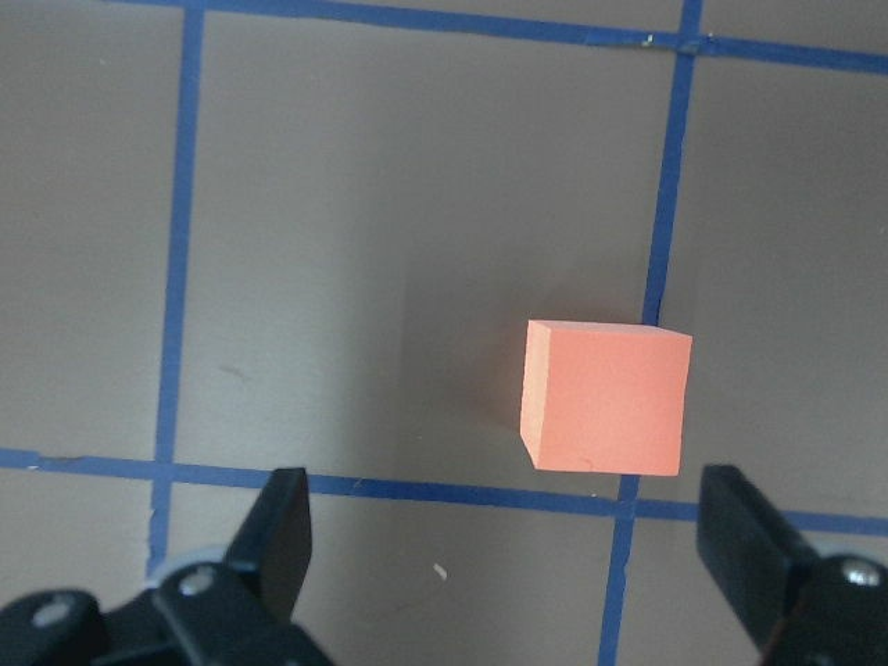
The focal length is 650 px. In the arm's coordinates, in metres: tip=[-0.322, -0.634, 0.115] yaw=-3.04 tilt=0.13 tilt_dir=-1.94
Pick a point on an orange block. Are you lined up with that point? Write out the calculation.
Orange block: at (602, 401)
Going straight down, the gripper lands at: (466, 374)
Gap right in the image ≈ 0.055 m
Gap up in the image ≈ -0.004 m
Image right, in the arm's axes = (cos(yaw), sin(yaw)) = (cos(-3.04), sin(-3.04)) = (-0.995, -0.101)
Image up, in the arm's axes = (-sin(yaw), cos(yaw)) = (0.101, -0.995)
Move = gap right × image right + gap up × image up = 0.055 × (-0.995, -0.101) + (-0.004) × (0.101, -0.995) = (-0.055, -0.002) m
New position = tip + move = (-0.322, -0.634) + (-0.055, -0.002) = (-0.377, -0.636) m
Distance to move = √((-0.055)² + (-0.002)²) = 0.055 m
Lined up (within 0.02 m)? 0.055 ≥ 0.02, so no
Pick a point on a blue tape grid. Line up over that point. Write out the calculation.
Blue tape grid: at (688, 45)
Going straight down, the gripper lands at: (466, 374)
Gap right in the image ≈ 0.113 m
Gap up in the image ≈ 0.162 m
Image right, in the arm's axes = (cos(yaw), sin(yaw)) = (cos(-3.04), sin(-3.04)) = (-0.995, -0.101)
Image up, in the arm's axes = (-sin(yaw), cos(yaw)) = (0.101, -0.995)
Move = gap right × image right + gap up × image up = 0.113 × (-0.995, -0.101) + 0.162 × (0.101, -0.995) = (-0.096, -0.173) m
New position = tip + move = (-0.322, -0.634) + (-0.096, -0.173) = (-0.418, -0.807) m
Distance to move = √((-0.096)² + (-0.173)²) = 0.198 m
Lined up before the move (within 0.02 m)? 0.198 ≥ 0.02, so no
